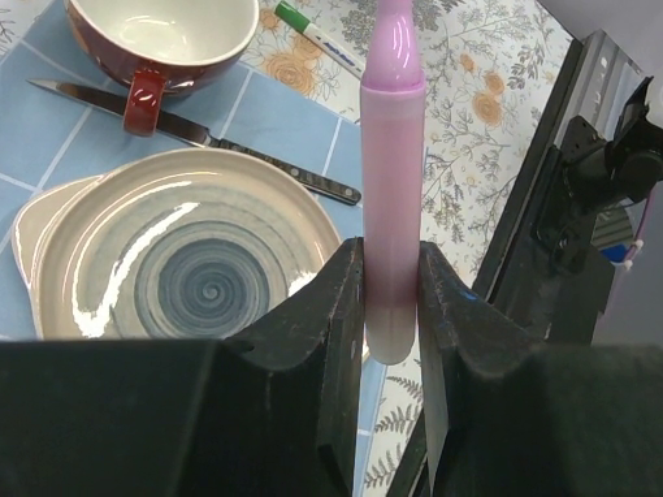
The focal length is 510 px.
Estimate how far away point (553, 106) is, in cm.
61.0
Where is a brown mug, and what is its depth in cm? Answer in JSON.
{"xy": [161, 3], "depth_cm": 35.8}
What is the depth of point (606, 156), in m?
0.508
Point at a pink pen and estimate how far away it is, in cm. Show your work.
Pixel: (393, 90)
Endpoints: (363, 158), (423, 158)
Size in the image = 423 − 363 = 60 px
Real size ≈ 1.3 cm
Depth = focal length × real size / size in the image = 510 × 1.3 / 60 = 11.1 cm
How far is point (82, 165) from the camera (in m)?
0.315
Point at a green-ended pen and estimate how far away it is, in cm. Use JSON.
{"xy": [285, 12], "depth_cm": 43.8}
